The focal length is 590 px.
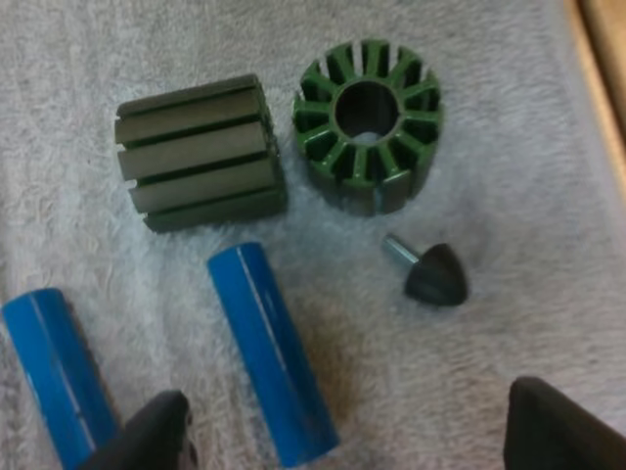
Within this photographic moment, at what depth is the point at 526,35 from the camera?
0.198 metres

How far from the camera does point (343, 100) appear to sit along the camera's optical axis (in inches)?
6.31

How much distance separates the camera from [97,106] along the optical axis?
8.08 inches

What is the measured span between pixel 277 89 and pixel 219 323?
80 mm

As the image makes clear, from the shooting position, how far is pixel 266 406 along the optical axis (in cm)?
17.1

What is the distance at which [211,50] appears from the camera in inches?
8.11

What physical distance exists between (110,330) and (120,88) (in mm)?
82

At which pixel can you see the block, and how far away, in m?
(200, 152), 0.163 m

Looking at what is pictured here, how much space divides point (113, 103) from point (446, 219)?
0.119 metres

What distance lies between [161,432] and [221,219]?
98 millimetres

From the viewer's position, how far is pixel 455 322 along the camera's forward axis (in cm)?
18.3

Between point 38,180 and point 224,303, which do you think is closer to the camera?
point 224,303

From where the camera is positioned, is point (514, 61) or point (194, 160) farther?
point (514, 61)

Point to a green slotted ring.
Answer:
(369, 121)

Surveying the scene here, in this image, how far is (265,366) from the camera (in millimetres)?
171

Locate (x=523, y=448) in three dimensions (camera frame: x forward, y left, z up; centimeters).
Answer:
(9.3, -3.1, -3.1)

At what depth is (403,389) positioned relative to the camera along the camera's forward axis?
0.180 m

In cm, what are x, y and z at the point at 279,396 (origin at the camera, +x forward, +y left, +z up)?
(16.9, 1.3, -4.3)
